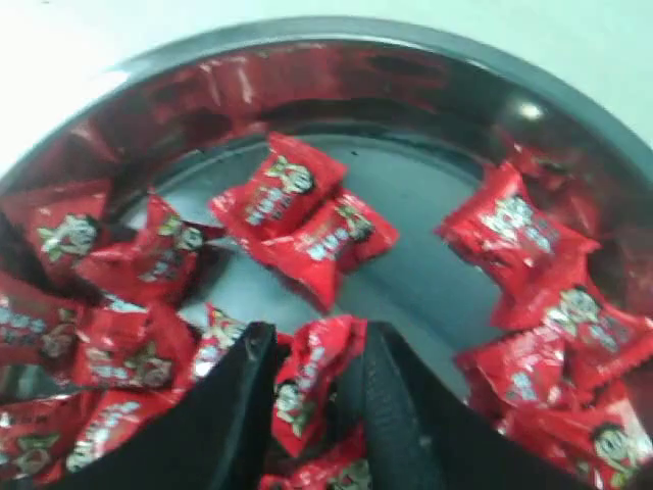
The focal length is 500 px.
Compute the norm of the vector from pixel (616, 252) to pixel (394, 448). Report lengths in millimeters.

116 mm.

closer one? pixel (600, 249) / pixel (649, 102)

Pixel (600, 249).

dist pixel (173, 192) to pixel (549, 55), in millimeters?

150 mm.

